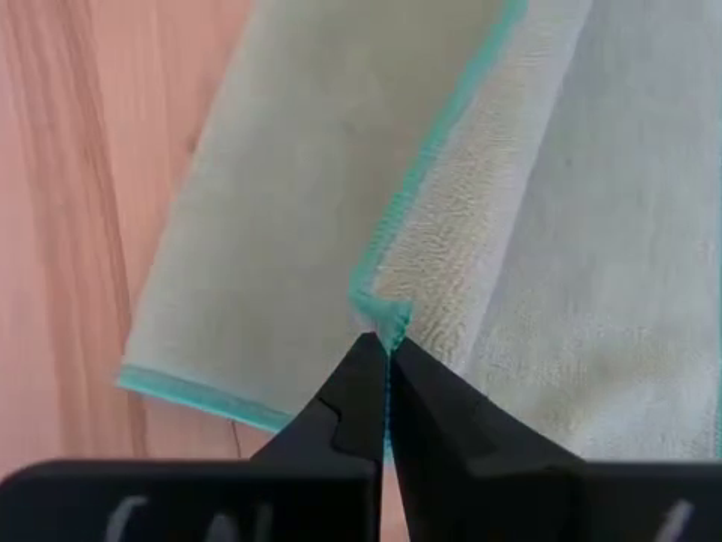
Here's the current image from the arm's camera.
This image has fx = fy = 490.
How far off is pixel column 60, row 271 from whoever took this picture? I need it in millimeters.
157 mm.
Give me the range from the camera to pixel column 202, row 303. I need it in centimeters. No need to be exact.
17 cm.
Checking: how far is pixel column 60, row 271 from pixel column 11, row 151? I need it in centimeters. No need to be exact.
5 cm.
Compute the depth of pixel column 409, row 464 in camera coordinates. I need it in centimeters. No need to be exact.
8 cm.
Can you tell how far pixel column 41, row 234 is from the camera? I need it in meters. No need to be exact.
0.16 m.
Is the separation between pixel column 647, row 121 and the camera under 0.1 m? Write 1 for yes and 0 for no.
0
